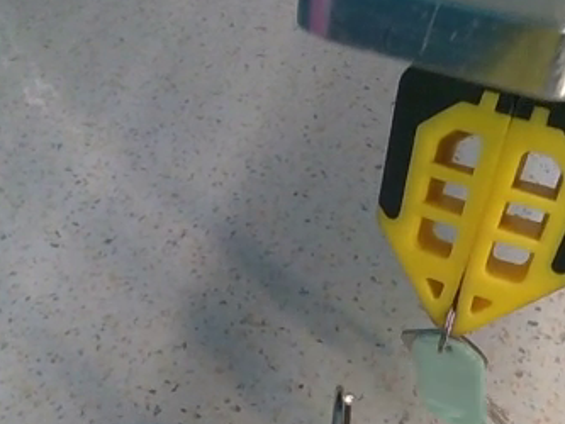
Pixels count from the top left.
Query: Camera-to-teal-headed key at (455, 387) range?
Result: ~0.185 meters.
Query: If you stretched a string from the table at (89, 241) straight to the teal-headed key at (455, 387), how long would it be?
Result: ~0.227 meters.
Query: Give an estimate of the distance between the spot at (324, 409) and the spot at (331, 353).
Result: ~0.025 meters.
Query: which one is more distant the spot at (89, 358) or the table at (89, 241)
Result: The table at (89, 241).
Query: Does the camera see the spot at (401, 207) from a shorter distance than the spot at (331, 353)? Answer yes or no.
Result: Yes.
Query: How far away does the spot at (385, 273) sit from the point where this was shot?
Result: ~0.287 meters.
